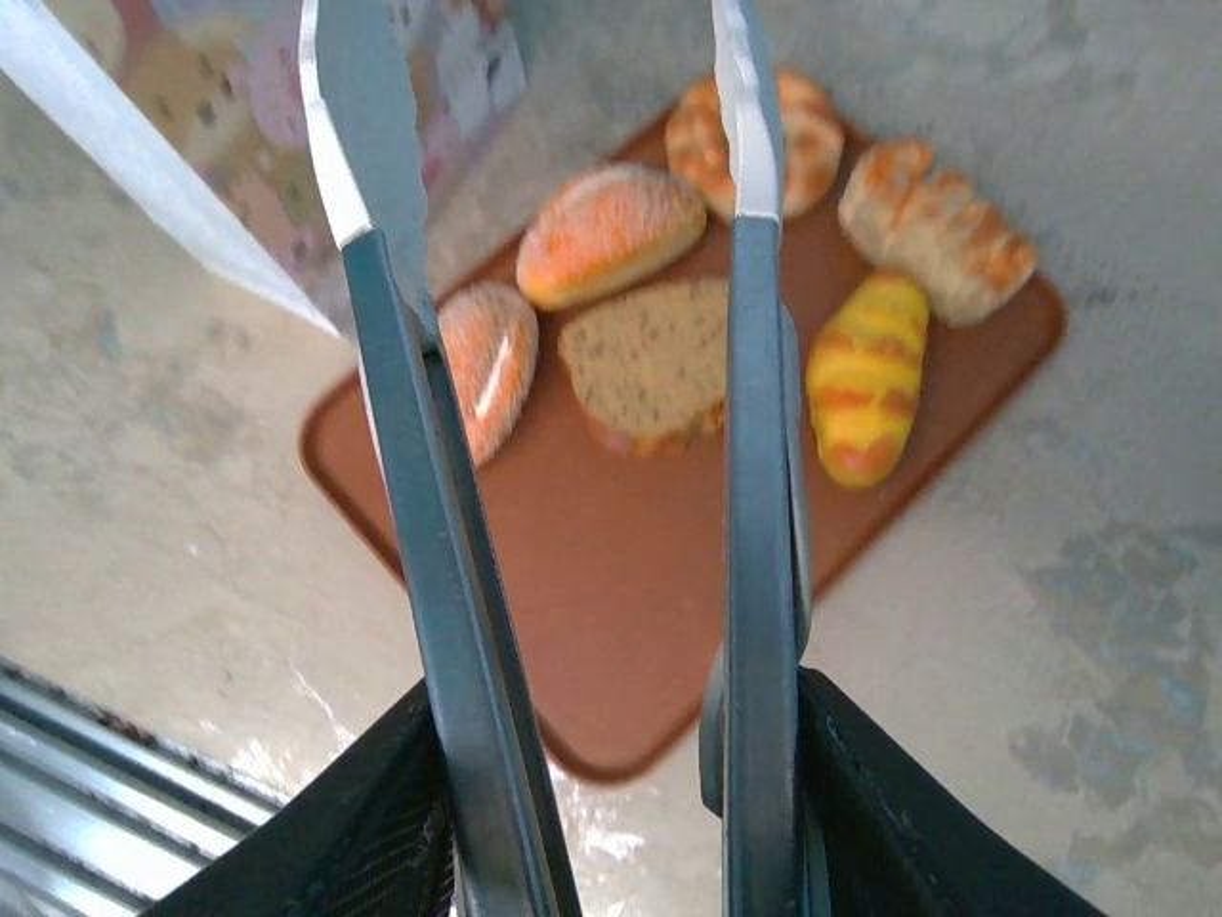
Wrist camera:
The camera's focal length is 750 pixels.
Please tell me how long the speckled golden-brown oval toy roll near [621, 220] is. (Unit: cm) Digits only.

10.9

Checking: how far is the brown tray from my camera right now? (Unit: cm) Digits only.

40.3

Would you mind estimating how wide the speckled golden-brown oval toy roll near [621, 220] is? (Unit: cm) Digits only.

6.5

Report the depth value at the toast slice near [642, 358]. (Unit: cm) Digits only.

40.5

